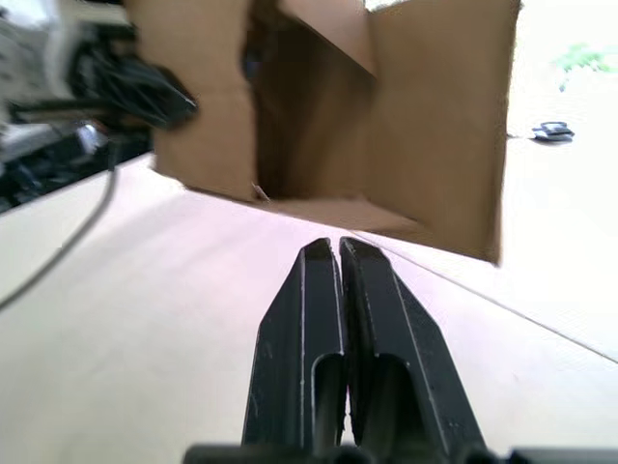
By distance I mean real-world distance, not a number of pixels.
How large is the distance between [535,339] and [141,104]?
0.879 feet

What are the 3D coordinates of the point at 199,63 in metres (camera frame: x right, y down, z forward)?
(-0.046, -0.073, 0.165)

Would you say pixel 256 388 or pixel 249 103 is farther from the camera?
pixel 249 103

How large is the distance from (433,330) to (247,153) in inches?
4.60

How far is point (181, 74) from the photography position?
0.569ft

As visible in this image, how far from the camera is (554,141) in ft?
1.62

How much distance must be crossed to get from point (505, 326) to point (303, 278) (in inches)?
9.09

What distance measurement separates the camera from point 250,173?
0.533 feet

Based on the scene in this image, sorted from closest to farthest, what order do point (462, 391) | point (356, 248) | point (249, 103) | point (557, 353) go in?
point (462, 391) < point (356, 248) < point (249, 103) < point (557, 353)

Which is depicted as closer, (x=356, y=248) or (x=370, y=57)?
(x=356, y=248)

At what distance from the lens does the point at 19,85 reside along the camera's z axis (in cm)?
20.4

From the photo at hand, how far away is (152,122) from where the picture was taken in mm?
187

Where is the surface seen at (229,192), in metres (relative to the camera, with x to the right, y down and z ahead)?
(-0.034, -0.017, 0.174)

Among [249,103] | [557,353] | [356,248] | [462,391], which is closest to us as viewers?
[462,391]

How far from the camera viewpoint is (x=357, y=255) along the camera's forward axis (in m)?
0.08

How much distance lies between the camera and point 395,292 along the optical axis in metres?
0.07

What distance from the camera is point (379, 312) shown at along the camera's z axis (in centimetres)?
6.7

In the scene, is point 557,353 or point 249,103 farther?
point 557,353

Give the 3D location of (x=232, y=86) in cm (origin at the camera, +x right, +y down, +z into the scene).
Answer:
(-3.0, -6.0, 15.8)

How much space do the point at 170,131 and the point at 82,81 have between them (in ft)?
0.19

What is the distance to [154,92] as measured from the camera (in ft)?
0.58

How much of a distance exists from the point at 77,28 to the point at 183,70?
0.07 meters

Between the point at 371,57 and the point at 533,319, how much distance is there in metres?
0.21
